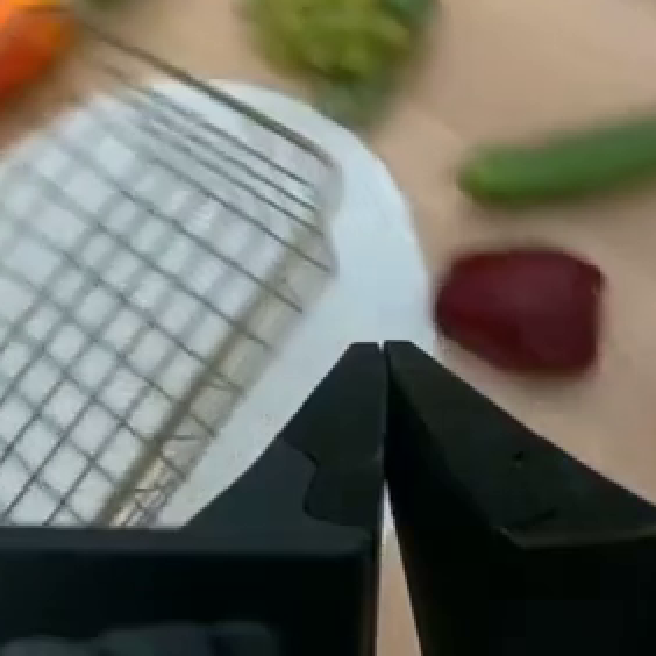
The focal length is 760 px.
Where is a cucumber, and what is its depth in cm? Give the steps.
Position in the image: (585, 164)
Endpoints: (615, 123), (629, 184)
Size in pixels = √((629 − 615)² + (184 − 123)²) = 63 px
Physical size ≈ 3.3 cm
Distance from the camera = focal length × physical size / size in pixels = 760 × 3.3 / 63 = 39.8 cm
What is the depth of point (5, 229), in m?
0.511
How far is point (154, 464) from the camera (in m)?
0.429
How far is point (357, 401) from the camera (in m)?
0.083
